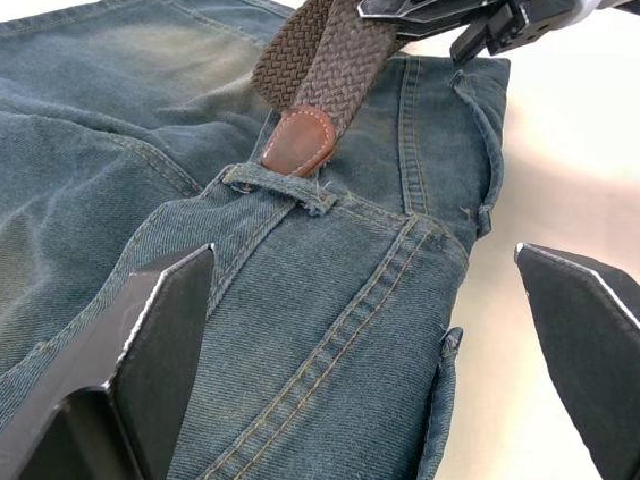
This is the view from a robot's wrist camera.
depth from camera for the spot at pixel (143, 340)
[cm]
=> Depth: 6.7 centimetres.
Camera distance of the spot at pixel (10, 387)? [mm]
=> Maybe 150 millimetres.
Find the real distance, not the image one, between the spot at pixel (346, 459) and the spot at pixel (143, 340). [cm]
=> That's roughly 9.2 centimetres.
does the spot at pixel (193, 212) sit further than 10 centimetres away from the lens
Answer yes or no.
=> yes
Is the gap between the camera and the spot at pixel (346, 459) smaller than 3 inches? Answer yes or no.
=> no
